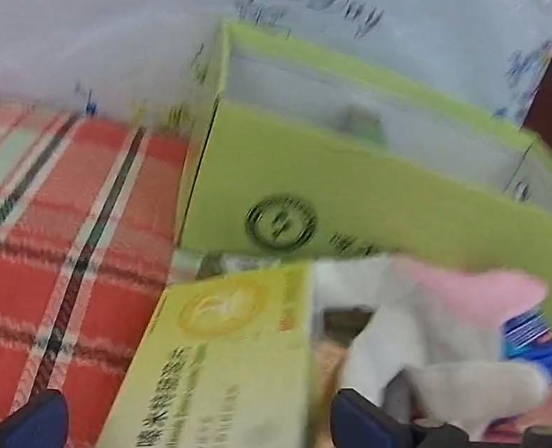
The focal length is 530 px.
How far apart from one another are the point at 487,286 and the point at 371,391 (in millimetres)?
92

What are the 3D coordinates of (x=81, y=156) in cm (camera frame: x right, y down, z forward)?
(-12.1, -4.4, 31.3)

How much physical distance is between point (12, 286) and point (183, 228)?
0.300 ft

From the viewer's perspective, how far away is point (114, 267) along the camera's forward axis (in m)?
0.243

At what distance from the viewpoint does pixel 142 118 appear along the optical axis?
0.392m

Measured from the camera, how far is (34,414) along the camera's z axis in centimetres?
10.7

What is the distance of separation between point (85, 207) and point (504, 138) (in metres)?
0.333

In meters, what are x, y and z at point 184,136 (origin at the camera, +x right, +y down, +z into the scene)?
(-0.067, -0.066, 0.384)

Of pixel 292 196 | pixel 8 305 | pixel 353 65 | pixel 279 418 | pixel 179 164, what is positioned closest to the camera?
pixel 279 418

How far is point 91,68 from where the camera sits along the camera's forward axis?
0.365 metres

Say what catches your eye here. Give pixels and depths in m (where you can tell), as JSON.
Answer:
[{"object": "yellow-green medicine box", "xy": [221, 399]}, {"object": "open green box", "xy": [390, 201], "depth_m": 0.257}, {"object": "blue tin", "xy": [535, 339], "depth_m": 0.233}, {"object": "white glove", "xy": [426, 350], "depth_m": 0.227}]

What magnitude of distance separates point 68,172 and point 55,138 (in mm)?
45

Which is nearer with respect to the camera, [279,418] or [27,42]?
[279,418]

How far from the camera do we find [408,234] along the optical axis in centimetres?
26.9

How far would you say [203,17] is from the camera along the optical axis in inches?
13.88

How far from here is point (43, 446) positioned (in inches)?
4.24

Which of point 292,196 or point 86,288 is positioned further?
point 292,196

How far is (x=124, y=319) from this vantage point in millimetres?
220
